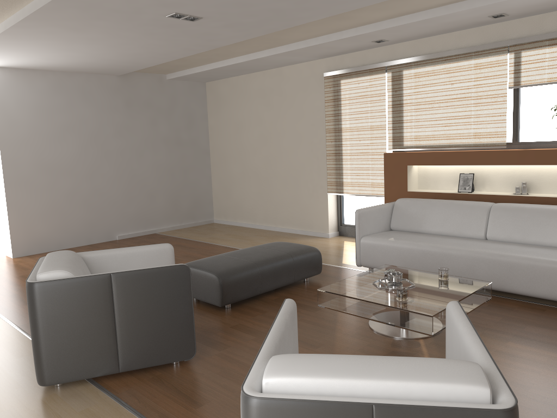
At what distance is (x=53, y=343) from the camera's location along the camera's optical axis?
272cm

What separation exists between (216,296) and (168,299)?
3.55 ft

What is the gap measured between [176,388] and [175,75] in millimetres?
6055

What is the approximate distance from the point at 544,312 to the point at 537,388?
129 cm

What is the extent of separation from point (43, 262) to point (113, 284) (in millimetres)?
521

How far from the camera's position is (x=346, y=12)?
4.64 m

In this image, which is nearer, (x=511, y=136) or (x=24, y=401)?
(x=24, y=401)

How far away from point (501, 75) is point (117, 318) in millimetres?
4421

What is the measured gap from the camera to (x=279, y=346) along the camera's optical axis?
1.74 metres

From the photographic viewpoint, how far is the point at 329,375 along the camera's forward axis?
1.36 m

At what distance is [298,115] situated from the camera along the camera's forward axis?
710cm

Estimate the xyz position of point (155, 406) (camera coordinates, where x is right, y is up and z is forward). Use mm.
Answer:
(-657, -1051, 2572)

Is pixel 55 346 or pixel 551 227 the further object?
pixel 551 227

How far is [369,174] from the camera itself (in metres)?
6.32

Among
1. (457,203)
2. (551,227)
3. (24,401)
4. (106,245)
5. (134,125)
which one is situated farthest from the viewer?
(134,125)

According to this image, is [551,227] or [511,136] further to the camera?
[511,136]

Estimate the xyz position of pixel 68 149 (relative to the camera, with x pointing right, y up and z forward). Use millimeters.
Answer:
(-3011, 855, 6927)

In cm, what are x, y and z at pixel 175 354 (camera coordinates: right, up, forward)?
(-63, -89, 297)

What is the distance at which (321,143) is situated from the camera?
22.5ft

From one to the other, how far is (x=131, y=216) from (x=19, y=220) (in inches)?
65.0

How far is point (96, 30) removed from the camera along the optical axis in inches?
182

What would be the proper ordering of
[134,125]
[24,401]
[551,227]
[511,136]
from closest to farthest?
[24,401] < [551,227] < [511,136] < [134,125]

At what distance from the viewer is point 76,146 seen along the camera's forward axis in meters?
7.01
